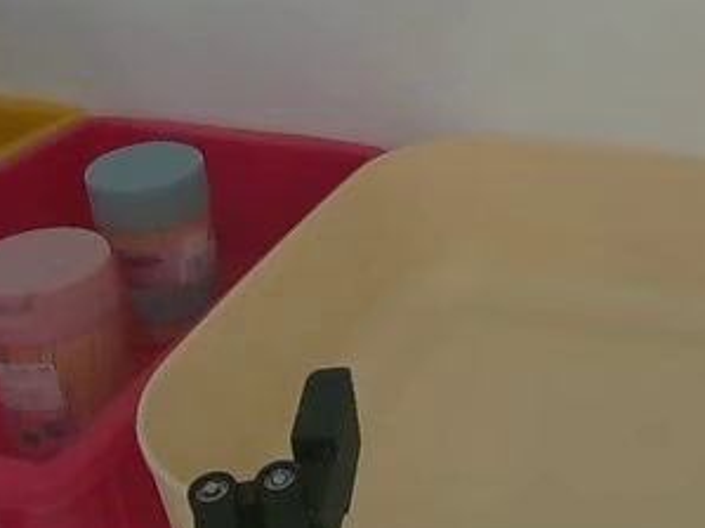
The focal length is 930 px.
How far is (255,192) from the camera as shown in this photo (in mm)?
481

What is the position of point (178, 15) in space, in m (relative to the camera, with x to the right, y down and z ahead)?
(-0.086, -0.126, 0.478)

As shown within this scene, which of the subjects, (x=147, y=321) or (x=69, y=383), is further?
(x=147, y=321)

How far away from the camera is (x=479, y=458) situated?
35.8 cm

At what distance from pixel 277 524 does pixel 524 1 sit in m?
0.31

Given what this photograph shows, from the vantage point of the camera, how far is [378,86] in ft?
1.48

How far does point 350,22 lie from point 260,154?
0.263 feet

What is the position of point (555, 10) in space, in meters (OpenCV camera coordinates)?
(0.089, -0.112, 0.396)

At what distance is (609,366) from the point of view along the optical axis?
0.39m

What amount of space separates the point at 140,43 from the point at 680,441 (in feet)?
1.09

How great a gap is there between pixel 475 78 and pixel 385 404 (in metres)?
0.15

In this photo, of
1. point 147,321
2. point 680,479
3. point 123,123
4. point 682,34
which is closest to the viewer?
point 680,479

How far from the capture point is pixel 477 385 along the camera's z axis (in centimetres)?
39.6

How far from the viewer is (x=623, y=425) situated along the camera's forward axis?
0.36m

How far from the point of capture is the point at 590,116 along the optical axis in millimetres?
411

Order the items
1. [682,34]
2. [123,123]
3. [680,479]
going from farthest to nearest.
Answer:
[123,123]
[682,34]
[680,479]

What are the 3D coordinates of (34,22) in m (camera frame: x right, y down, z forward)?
(-0.169, -0.131, 0.521)

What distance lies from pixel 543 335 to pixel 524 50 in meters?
0.13

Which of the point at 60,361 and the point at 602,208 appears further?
the point at 602,208

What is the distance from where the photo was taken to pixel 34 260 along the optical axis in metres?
0.35

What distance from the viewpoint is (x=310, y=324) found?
38.0 cm

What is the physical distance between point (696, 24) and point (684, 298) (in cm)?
12.2

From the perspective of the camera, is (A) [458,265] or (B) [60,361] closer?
(B) [60,361]
